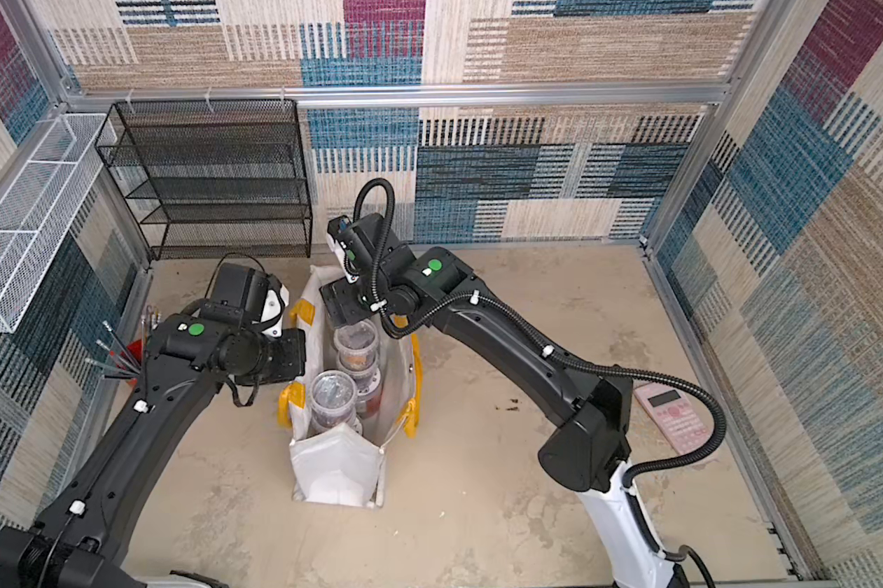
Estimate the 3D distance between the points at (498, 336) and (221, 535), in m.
0.571
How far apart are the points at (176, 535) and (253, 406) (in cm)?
32.6
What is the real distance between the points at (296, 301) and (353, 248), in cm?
22.8
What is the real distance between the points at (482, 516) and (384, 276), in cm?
46.6
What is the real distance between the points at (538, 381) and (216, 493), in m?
0.595
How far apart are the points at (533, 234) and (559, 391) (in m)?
0.790
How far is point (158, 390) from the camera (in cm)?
49.3
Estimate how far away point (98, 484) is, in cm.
43.2
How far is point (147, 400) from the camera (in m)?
0.487
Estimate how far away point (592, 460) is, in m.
0.526
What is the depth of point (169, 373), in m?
0.512
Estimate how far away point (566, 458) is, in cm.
55.0
